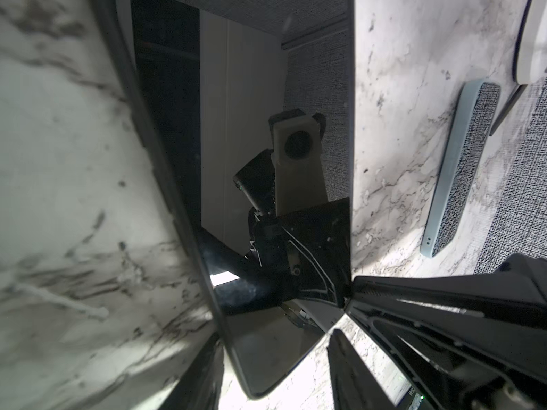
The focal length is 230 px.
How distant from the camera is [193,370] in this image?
0.236 feet

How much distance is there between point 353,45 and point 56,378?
14.6 cm

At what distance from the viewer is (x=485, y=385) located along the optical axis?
102 mm

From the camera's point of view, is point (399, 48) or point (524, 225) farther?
point (524, 225)

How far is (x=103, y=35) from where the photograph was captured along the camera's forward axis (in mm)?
52

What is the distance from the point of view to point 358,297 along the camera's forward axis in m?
0.120

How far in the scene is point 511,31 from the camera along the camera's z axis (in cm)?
22.4

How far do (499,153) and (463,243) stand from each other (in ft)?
0.430

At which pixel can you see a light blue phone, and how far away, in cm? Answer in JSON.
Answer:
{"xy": [458, 166], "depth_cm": 19.3}

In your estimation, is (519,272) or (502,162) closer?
(519,272)

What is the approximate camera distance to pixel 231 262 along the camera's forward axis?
8.8 centimetres

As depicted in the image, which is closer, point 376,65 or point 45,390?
point 45,390

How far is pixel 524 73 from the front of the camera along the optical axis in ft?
0.846

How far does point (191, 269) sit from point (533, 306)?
0.146 m

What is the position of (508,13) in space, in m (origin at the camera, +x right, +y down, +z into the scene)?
(0.203, -0.156, 0.205)

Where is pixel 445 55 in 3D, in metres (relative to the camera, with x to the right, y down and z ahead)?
(0.111, -0.090, 0.153)

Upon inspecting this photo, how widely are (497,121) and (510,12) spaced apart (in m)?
0.111

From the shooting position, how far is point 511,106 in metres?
0.285
